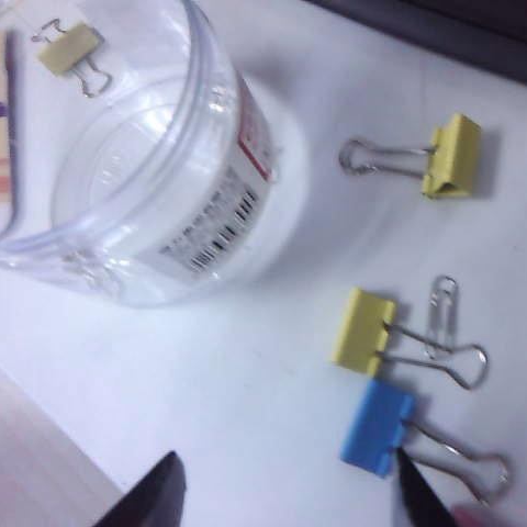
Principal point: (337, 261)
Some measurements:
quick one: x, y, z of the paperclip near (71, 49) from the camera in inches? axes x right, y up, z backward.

(-4.7, 3.7, -8.8)

